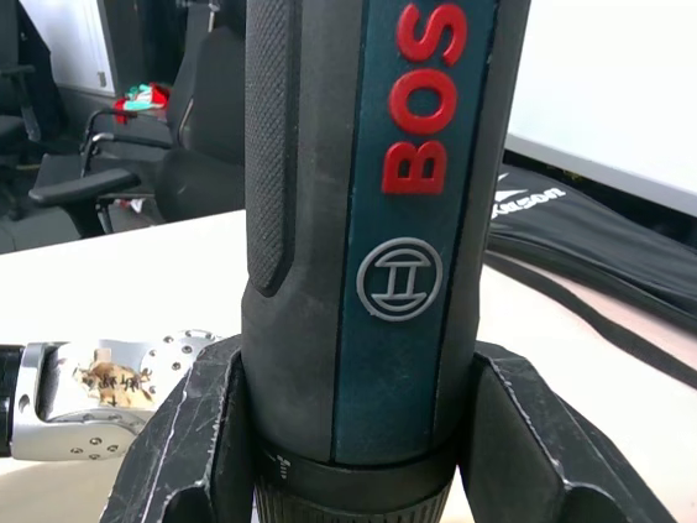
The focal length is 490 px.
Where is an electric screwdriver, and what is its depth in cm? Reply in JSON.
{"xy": [380, 99], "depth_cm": 5.8}
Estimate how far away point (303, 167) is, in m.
0.06
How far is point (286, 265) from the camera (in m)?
0.07
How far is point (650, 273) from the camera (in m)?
0.47
